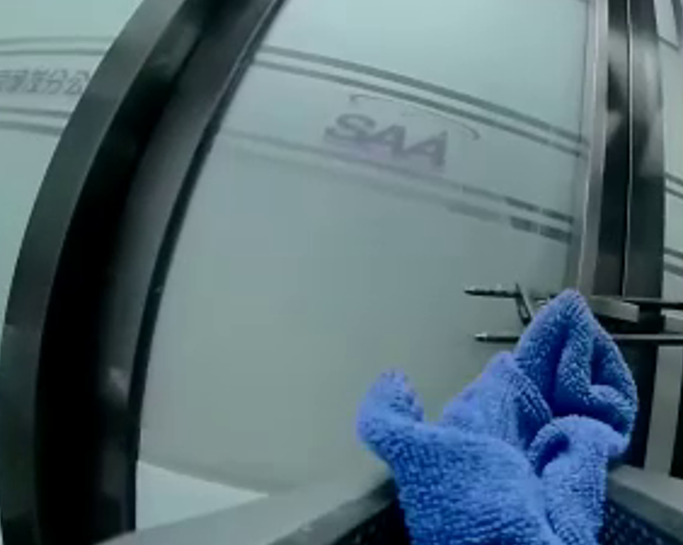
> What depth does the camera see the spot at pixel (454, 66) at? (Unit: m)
The camera sees the spot at pixel (454, 66) at a depth of 0.586 m.
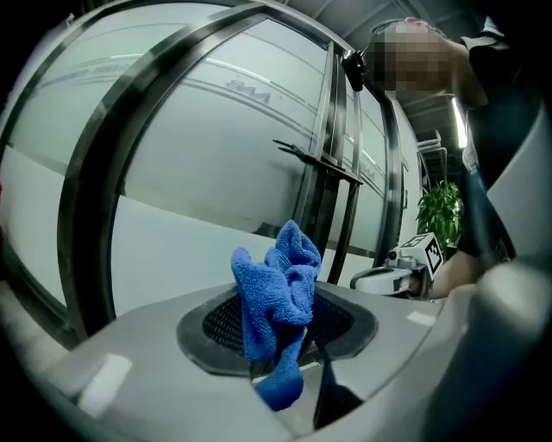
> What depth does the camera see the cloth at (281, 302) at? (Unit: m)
The camera sees the cloth at (281, 302) at a depth of 0.078 m.
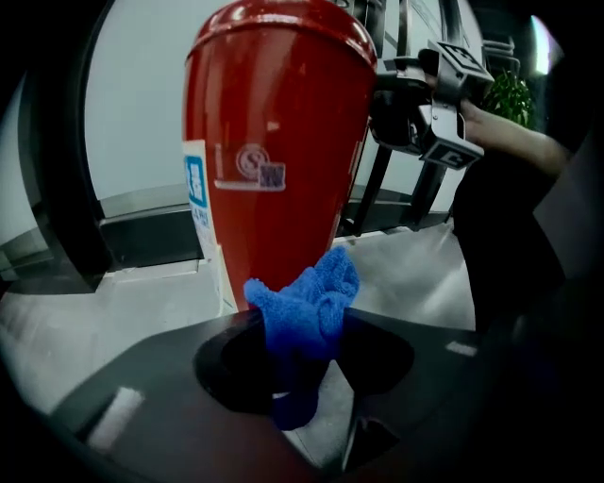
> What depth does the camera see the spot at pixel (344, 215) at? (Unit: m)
The camera sees the spot at pixel (344, 215) at a depth of 0.545 m.
